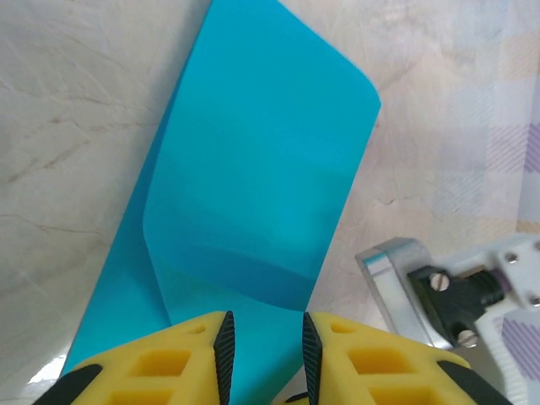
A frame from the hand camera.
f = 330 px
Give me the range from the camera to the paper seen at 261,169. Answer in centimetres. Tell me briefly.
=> The depth of the paper seen at 261,169 is 14.1 cm.
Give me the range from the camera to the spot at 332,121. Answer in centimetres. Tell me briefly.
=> The depth of the spot at 332,121 is 17.0 cm.
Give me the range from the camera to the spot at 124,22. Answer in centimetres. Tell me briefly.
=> The depth of the spot at 124,22 is 9.8 cm.
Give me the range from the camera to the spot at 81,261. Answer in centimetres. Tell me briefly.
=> The depth of the spot at 81,261 is 9.6 cm.
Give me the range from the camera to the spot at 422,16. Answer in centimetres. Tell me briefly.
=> The depth of the spot at 422,16 is 23.3 cm.
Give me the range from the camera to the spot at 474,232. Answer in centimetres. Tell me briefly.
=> The depth of the spot at 474,232 is 37.3 cm.
